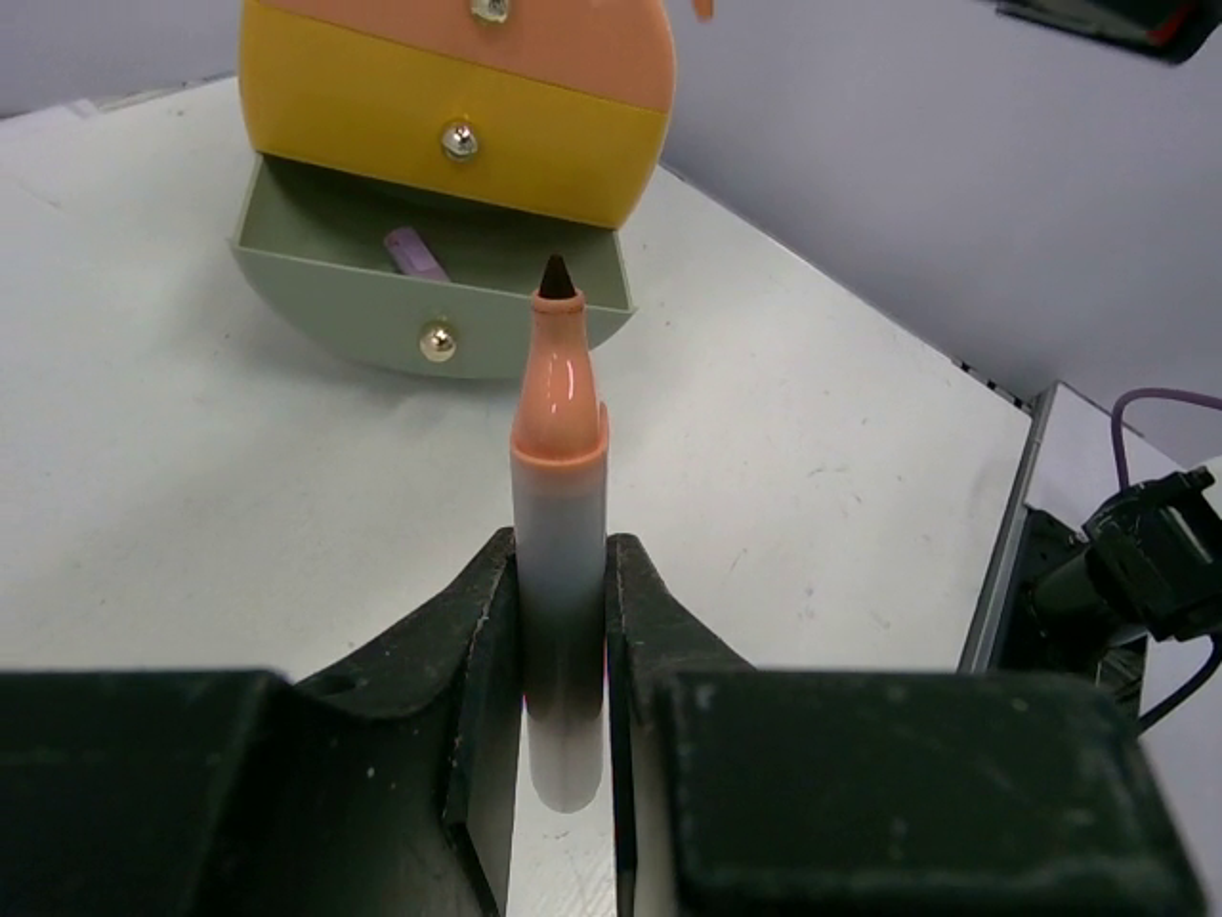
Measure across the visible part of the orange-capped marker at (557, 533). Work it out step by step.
True size ≈ 1.4 cm
Edge pixels: (516, 533), (604, 533)
Size in the image = 604 - 516 = 88 px
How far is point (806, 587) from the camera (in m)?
0.482
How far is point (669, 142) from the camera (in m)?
0.771
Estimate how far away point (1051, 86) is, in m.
0.566
